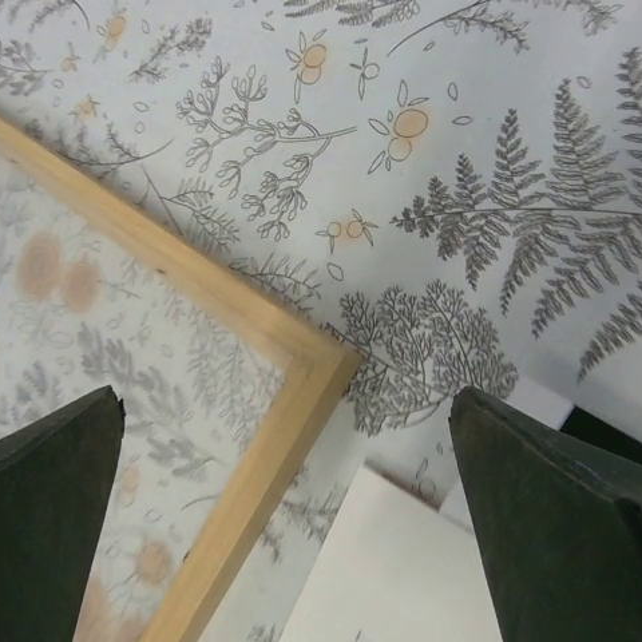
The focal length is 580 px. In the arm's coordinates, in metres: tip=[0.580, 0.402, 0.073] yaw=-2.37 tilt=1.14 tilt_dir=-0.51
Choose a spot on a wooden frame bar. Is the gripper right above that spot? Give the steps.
Wooden frame bar: at (318, 361)
Going straight down, the gripper lands at: (385, 408)
Offset right in the image ~ -0.019 m
Offset up in the image ~ 0.017 m
Image right, in the arm's axes = (cos(yaw), sin(yaw)) = (cos(-2.37), sin(-2.37)) = (-0.717, -0.697)
Image up, in the arm's axes = (-sin(yaw), cos(yaw)) = (0.697, -0.717)
Move = offset right * image right + offset up * image up = -0.019 * (-0.717, -0.697) + 0.017 * (0.697, -0.717) = (0.025, 0.001) m
Goal = tip + move = (0.580, 0.402) + (0.025, 0.001) = (0.605, 0.403) m
Length of the move = sqrt(0.025**2 + 0.001**2) = 0.025 m
Lined up (within 0.02 m)? 0.025 >= 0.02, so no
